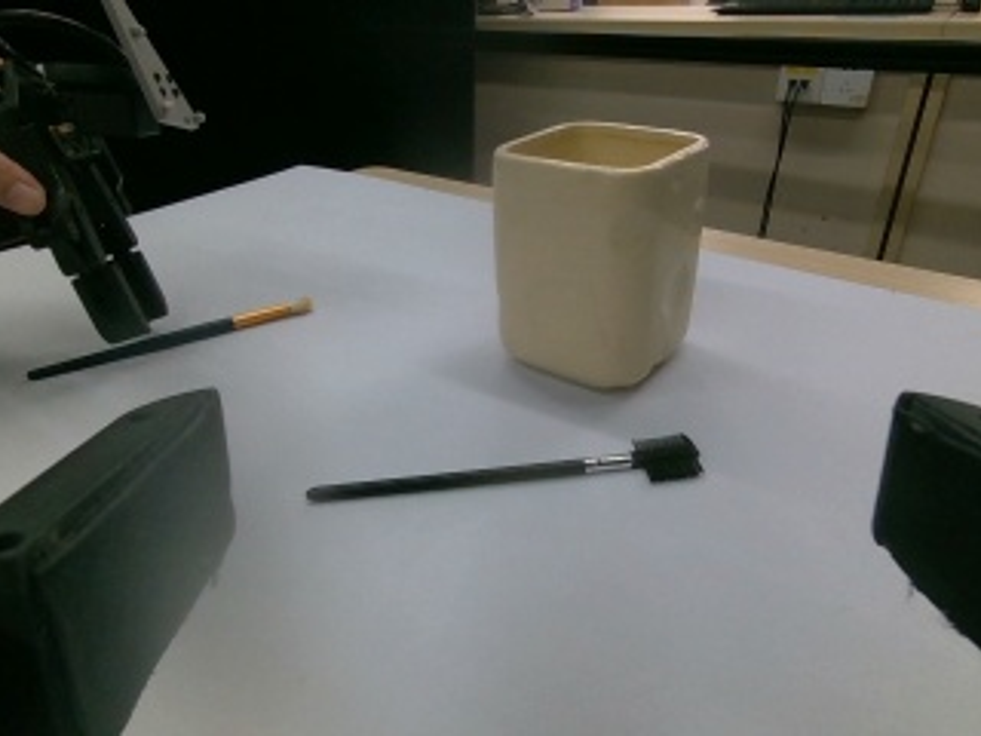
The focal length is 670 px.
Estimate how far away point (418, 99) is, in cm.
136.6
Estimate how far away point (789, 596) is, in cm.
22.0
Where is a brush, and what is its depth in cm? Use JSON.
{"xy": [663, 455], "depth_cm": 27.9}
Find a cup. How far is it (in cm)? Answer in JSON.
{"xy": [602, 182], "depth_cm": 27.0}
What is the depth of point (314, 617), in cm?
22.0
